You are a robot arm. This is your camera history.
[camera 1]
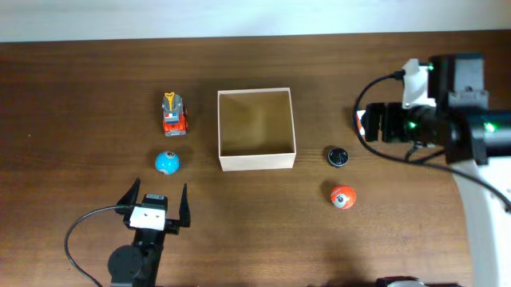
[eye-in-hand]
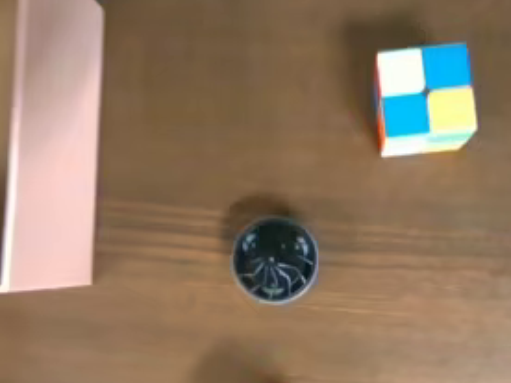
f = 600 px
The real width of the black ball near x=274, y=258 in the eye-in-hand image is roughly 51 millimetres.
